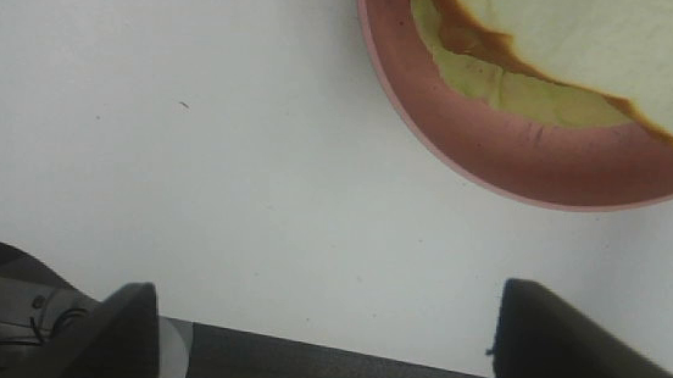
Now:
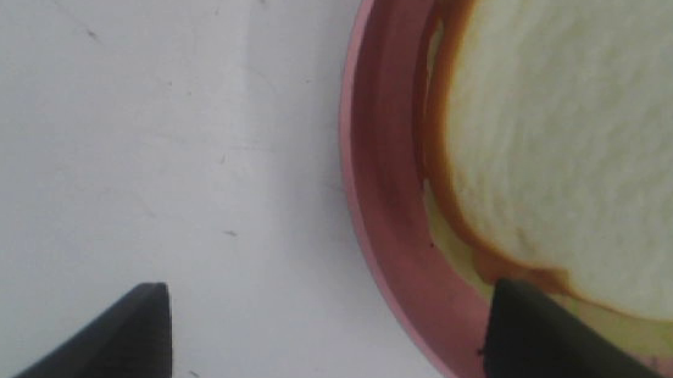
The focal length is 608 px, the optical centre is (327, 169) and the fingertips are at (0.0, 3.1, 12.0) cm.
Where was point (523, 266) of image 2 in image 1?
[483, 29]
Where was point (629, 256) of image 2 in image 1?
[558, 31]
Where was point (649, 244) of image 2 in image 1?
[573, 24]
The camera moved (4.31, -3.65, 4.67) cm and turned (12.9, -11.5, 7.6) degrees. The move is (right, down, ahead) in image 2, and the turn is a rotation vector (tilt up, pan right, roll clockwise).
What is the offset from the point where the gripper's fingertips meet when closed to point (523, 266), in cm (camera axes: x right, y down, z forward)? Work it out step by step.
Match in image 1: (483, 29)
Lens distortion: small
With the camera's turn undone = (483, 29) rotated by (-12.9, 11.5, -7.6) degrees = (603, 135)
Parallax in y = 135 - 266 = -131 px
Pixels from centre = 135 - 169 = -34 px
Depth = (focal length * move down - pixels from centre * move ahead) / parallax = (608 * (-3.65) - (-34) * 4.67) / (-131) = (-2219.2 - (-158.78)) / (-131) = -2060.42 / (-131) = 15.7 cm
Right of the camera = (x - centre x) * depth / focal length = (523 - 327) * 15.7 / 608 = 5.1 cm
Down from the camera = (y - centre y) * depth / focal length = (266 - 169) * 15.7 / 608 = 2.5 cm
Offset = (right, down, depth) - fingertips = (5.1, 2.5, 15.7) - (0.0, 3.1, 12.0) = (5.1, -0.6, 3.7) cm
Would closing now pinch that exact spot? no
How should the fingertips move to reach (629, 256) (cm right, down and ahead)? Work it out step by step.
Match in image 1: (558, 31)
Lens distortion: small
With the camera's turn undone = (558, 31) rotated by (-12.9, 11.5, -7.6) degrees = (687, 124)
Parallax in y = 124 - 256 = -132 px
Pixels from centre = 124 - 169 = -45 px
Depth = (focal length * move down - pixels from centre * move ahead) / parallax = (608 * (-3.65) - (-45) * 4.67) / (-132) = (-2219.2 - (-210.15)) / (-132) = -2009.05 / (-132) = 15.2 cm
Right of the camera = (x - centre x) * depth / focal length = (629 - 327) * 15.2 / 608 = 7.5 cm
Down from the camera = (y - centre y) * depth / focal length = (256 - 169) * 15.2 / 608 = 2.2 cm
Offset = (right, down, depth) - fingertips = (7.5, 2.2, 15.2) - (0.0, 3.1, 12.0) = (7.5, -0.9, 3.2) cm
Would closing now pinch that exact spot? no
